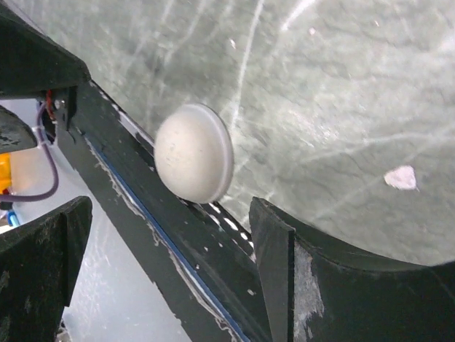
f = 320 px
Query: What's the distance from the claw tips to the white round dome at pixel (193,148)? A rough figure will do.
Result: 2in.
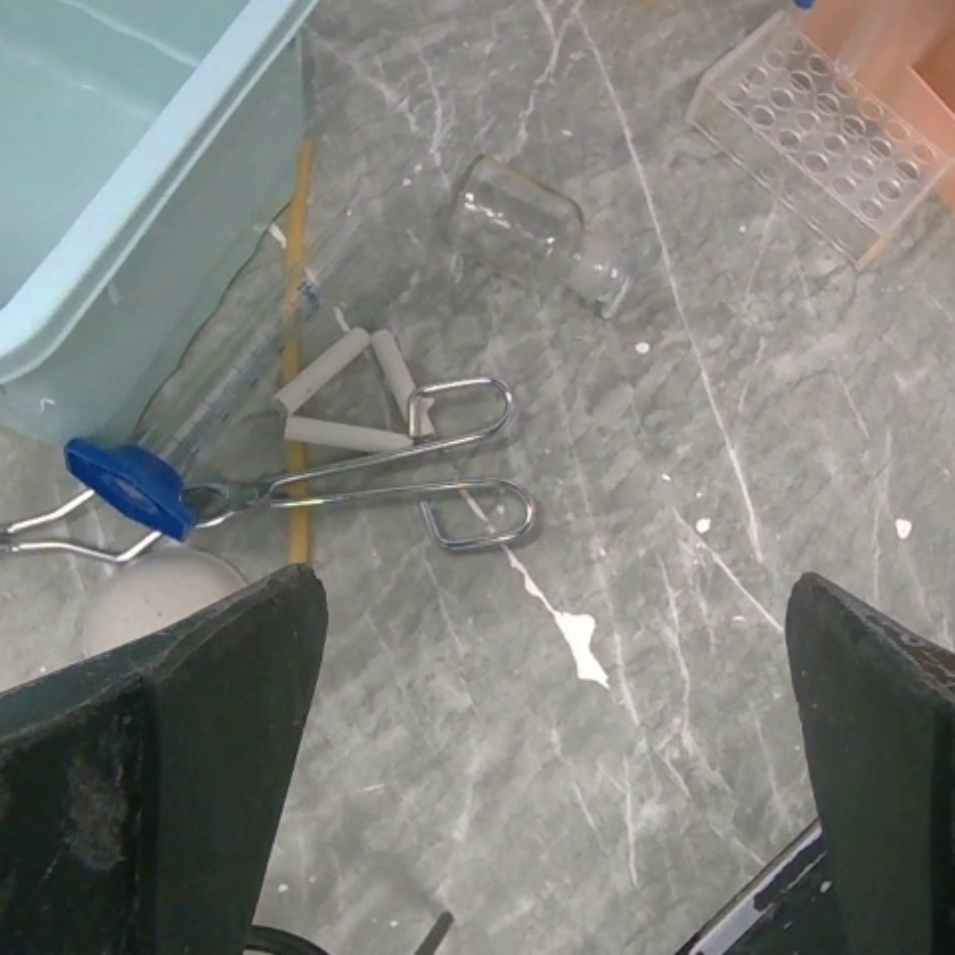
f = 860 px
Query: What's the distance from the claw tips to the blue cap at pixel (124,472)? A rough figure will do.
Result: 9in.
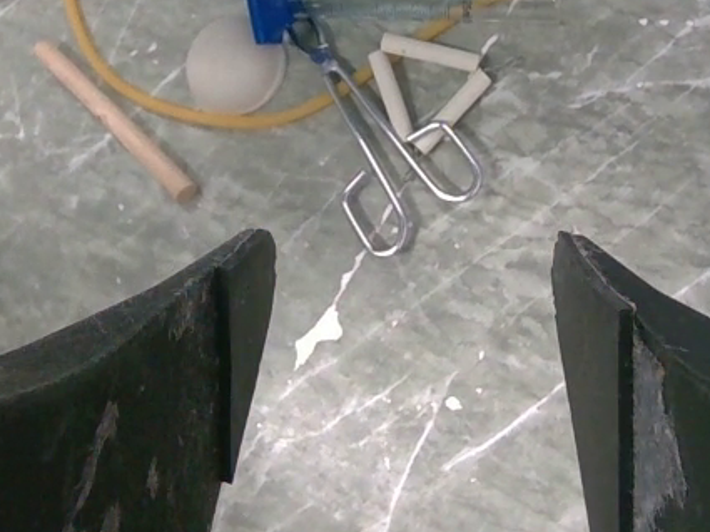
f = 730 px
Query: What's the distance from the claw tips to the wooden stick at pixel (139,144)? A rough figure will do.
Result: 13in.
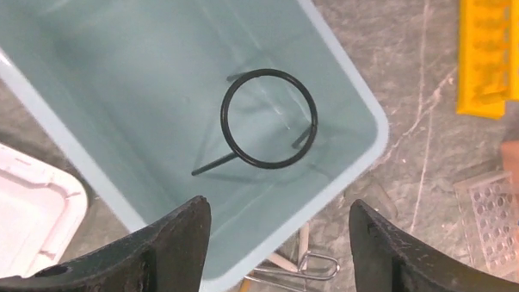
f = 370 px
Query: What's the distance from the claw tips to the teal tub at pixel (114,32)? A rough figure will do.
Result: 13in.
